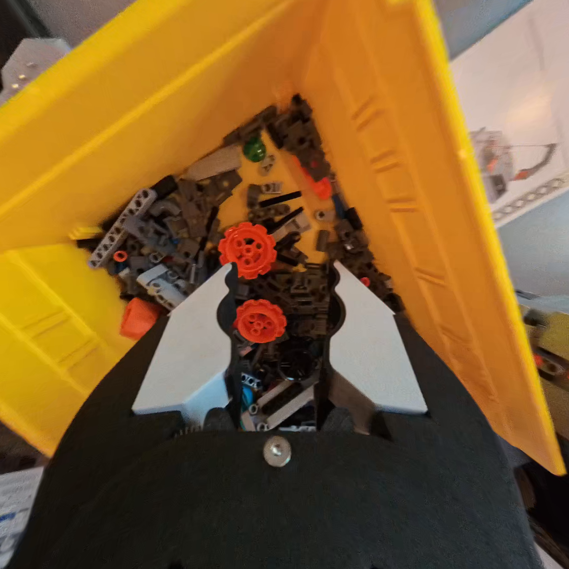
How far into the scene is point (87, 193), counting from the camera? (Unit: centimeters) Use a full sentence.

In this image, the depth of point (87, 193) is roughly 12.5 cm.

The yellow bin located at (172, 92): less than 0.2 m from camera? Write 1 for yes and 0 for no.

1

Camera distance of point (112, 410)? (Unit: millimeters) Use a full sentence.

Looking through the camera, point (112, 410) is about 62 mm away.

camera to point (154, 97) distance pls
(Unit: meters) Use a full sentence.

From where the picture was taken, point (154, 97) is about 0.093 m away.

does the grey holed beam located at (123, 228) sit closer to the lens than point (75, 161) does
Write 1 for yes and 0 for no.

0

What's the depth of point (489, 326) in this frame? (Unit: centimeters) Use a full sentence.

The distance from the camera to point (489, 326) is 11.9 cm.

